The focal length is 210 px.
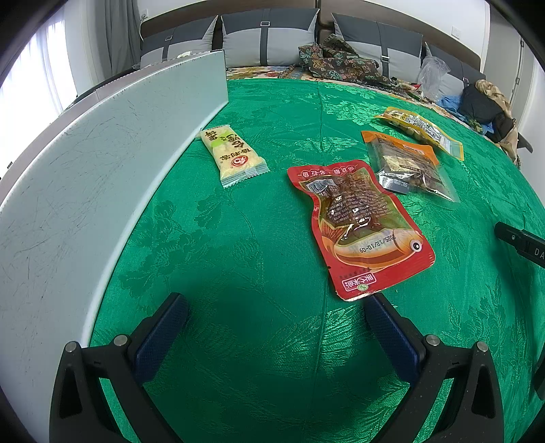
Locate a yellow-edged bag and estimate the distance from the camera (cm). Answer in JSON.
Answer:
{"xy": [422, 131], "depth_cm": 21.4}

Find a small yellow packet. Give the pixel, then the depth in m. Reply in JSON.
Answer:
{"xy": [232, 155], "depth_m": 0.174}

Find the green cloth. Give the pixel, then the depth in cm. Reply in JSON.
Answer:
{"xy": [245, 245], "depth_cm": 13.2}

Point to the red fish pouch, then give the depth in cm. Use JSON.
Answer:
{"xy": [358, 225], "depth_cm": 13.2}

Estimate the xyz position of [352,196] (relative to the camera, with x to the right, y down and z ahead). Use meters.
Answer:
(0.057, -0.027, 0.147)

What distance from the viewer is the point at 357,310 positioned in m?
0.11

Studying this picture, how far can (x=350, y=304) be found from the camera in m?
0.11

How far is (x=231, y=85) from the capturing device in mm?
375

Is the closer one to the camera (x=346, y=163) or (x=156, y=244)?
(x=156, y=244)

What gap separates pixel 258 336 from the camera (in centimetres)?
9.9

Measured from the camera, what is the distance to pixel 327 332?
100 mm

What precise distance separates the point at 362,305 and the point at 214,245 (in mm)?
99

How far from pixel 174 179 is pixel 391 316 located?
0.19m

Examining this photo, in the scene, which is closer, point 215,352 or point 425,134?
point 215,352

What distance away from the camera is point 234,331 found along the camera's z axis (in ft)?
0.33

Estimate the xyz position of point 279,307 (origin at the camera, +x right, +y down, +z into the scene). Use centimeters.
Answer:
(0.2, 4.0, 10.9)

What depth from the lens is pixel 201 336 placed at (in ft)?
0.32

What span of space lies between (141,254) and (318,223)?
0.413 feet

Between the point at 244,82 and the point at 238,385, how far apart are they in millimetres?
525

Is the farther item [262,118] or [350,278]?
[262,118]

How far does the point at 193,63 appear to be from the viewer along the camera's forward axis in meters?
0.17

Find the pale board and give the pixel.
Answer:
[85, 177]
